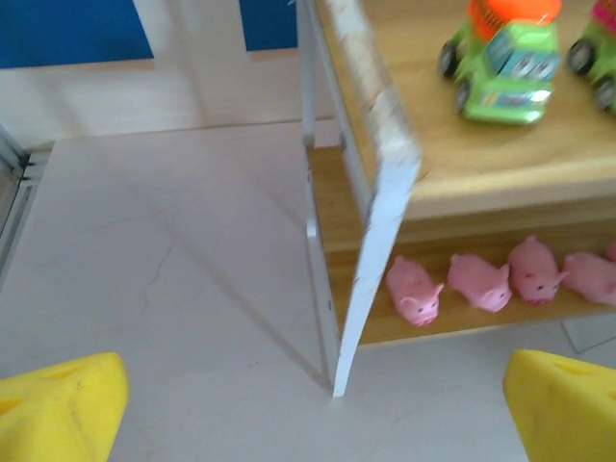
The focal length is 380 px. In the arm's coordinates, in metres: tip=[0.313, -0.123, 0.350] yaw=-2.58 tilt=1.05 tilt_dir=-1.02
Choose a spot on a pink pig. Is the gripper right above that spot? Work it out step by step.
Pink pig: pixel (414, 293)
Spot straight below the gripper: (306, 459)
Offset right in the picture ≈ 0.073 m
Offset up in the picture ≈ 0.089 m
Picture right, in the arm's axes = (cos(yaw), sin(yaw)) = (cos(-2.58), sin(-2.58)) = (-0.846, -0.533)
Picture up, in the arm's axes = (-sin(yaw), cos(yaw)) = (0.533, -0.846)
Move = offset right × picture right + offset up × picture up = 0.073 × (-0.846, -0.533) + 0.089 × (0.533, -0.846) = (-0.014, -0.114) m
Goal = tip + move = (0.313, -0.123) + (-0.014, -0.114) = (0.299, -0.237) m
Length of the move = √((-0.014)² + (-0.114)²) = 0.115 m
Lined up (within 0.02 m)? 0.115 ≥ 0.02, so no
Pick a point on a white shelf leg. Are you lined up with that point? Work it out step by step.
White shelf leg: pixel (311, 108)
Spot straight below the gripper: (306, 459)
Offset right in the picture ≈ 0.002 m
Offset up in the picture ≈ 0.253 m
Picture right, in the arm's axes = (cos(yaw), sin(yaw)) = (cos(-2.58), sin(-2.58)) = (-0.846, -0.533)
Picture up, in the arm's axes = (-sin(yaw), cos(yaw)) = (0.533, -0.846)
Move = offset right × picture right + offset up × picture up = 0.002 × (-0.846, -0.533) + 0.253 × (0.533, -0.846) = (0.133, -0.215) m
Goal = tip + move = (0.313, -0.123) + (0.133, -0.215) = (0.446, -0.338) m
Length of the move = √(0.133² + (-0.215)²) = 0.253 m
Lined up (within 0.02 m)? 0.253 ≥ 0.02, so no
